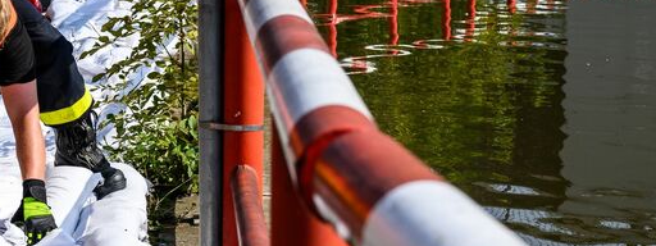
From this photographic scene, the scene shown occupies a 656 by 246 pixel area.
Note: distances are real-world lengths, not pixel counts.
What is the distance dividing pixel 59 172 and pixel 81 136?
0.43 feet

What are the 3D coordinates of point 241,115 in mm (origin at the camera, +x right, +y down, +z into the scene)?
(-161, -13, 2668)

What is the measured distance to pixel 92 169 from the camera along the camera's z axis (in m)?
4.47

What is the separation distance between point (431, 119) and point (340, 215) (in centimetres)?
657

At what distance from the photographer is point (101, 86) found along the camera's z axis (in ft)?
19.0

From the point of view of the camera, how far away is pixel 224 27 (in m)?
2.74

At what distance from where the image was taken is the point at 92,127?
14.8 feet

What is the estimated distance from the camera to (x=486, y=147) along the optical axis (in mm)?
6926

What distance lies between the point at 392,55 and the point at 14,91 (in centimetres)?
570

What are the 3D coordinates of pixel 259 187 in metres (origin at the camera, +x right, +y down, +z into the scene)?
(-0.12, 0.11, 2.41)

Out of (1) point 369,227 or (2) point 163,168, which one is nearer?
(1) point 369,227

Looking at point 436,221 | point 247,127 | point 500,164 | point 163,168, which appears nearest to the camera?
point 436,221

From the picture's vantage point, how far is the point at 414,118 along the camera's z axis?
7.52 m

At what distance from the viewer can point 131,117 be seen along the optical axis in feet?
17.3

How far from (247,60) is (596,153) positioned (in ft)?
14.6

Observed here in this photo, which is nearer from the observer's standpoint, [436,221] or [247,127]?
[436,221]

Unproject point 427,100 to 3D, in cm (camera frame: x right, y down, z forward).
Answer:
(55, -12, 799)

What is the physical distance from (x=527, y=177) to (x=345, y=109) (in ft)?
17.9

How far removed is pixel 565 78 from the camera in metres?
8.83

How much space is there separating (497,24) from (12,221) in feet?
24.2

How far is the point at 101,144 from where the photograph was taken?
17.3 ft

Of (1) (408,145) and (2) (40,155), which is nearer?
(2) (40,155)

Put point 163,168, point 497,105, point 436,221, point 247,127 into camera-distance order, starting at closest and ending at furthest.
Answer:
point 436,221
point 247,127
point 163,168
point 497,105
